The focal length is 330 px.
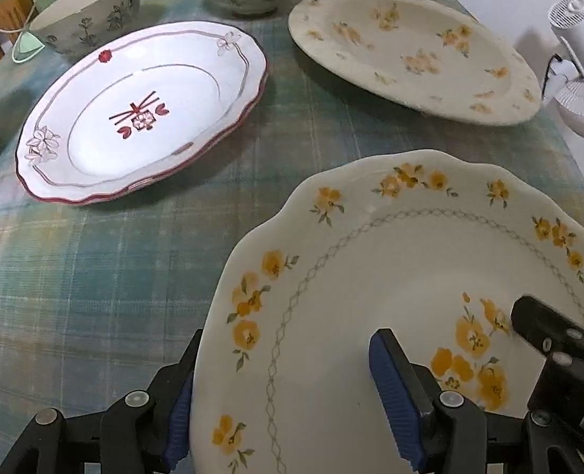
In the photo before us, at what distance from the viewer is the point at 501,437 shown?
5.9 cm

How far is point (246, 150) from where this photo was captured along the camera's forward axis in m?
0.187

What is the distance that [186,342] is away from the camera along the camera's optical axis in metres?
0.138

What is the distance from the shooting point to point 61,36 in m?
0.194

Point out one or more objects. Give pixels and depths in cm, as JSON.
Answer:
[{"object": "green plaid tablecloth", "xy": [76, 283], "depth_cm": 15.0}, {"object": "red-trimmed plate", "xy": [143, 111], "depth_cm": 19.8}, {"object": "scalloped yellow-flower plate", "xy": [395, 283], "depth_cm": 13.7}]

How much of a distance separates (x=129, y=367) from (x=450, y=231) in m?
0.168

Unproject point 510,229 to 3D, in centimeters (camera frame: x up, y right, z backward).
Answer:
(0.5, 11.6, -14.5)

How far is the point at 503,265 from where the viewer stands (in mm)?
141

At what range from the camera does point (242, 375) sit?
96 millimetres

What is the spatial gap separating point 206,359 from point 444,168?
0.135 metres

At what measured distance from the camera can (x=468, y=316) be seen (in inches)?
5.20

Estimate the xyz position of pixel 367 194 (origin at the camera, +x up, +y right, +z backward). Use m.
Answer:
(0.019, 0.033, -0.140)

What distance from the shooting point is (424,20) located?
0.246 m

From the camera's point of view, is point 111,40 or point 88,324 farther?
point 111,40

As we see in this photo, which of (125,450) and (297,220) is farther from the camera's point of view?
(297,220)

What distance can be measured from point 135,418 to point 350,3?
0.322 m

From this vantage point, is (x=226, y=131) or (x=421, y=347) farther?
(x=226, y=131)

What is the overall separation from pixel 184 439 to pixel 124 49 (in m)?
0.270
